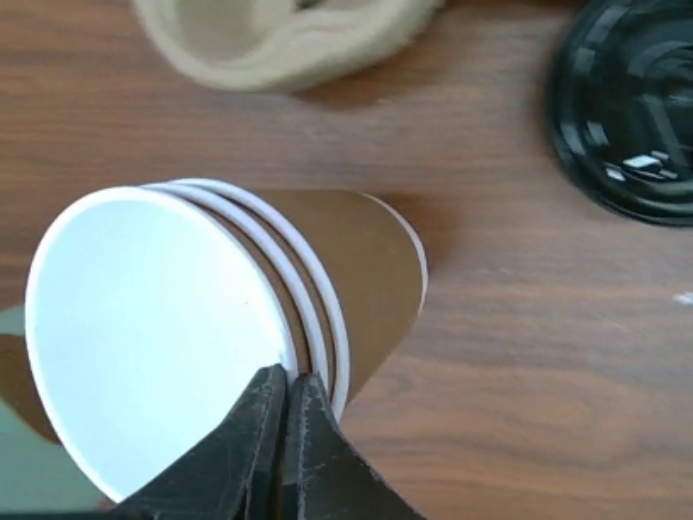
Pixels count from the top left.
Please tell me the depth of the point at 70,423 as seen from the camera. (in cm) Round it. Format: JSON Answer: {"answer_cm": 17}
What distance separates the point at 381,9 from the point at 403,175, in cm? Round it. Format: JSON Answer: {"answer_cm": 10}
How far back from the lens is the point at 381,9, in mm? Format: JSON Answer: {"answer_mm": 207}
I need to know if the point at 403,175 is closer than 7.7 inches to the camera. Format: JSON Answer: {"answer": false}
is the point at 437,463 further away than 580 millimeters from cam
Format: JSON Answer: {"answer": false}
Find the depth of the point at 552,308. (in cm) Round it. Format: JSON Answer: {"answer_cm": 29}
